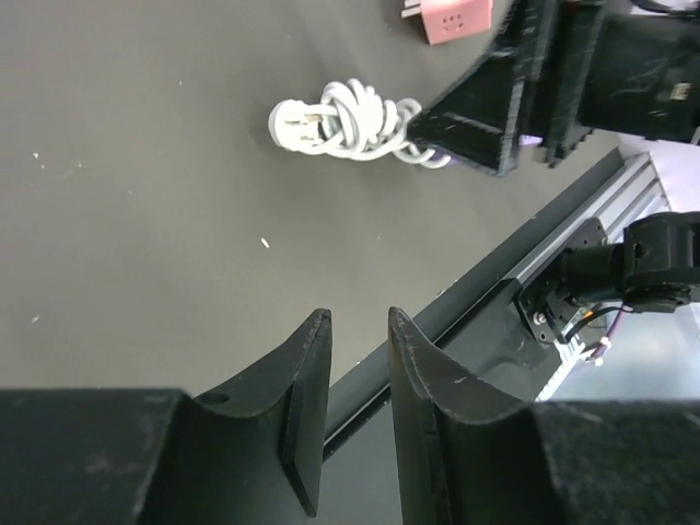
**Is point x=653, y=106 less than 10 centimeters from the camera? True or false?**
False.

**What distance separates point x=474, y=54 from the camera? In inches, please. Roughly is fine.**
18 inches.

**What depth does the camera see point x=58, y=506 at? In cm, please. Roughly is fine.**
3 centimeters.

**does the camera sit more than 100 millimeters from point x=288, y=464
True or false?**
False.

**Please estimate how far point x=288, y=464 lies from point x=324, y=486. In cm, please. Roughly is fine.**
28 centimeters.

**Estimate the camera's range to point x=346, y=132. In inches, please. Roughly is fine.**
13 inches.

